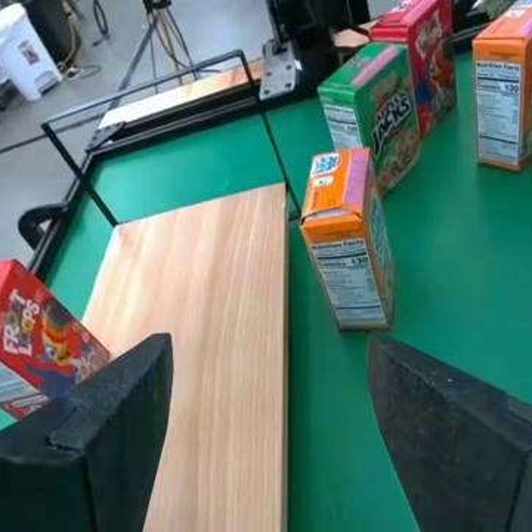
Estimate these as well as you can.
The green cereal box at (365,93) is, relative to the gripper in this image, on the right.
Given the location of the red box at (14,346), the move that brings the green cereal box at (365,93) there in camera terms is 25 cm to the left, 19 cm down and 9 cm back.
